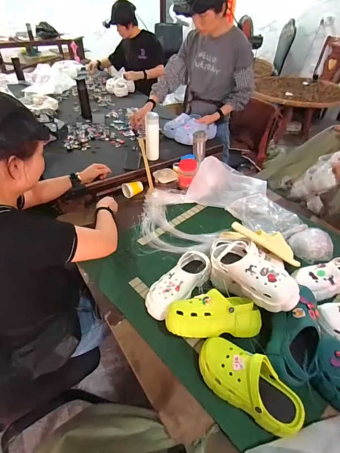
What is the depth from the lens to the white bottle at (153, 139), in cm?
129.8
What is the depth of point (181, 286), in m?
0.83
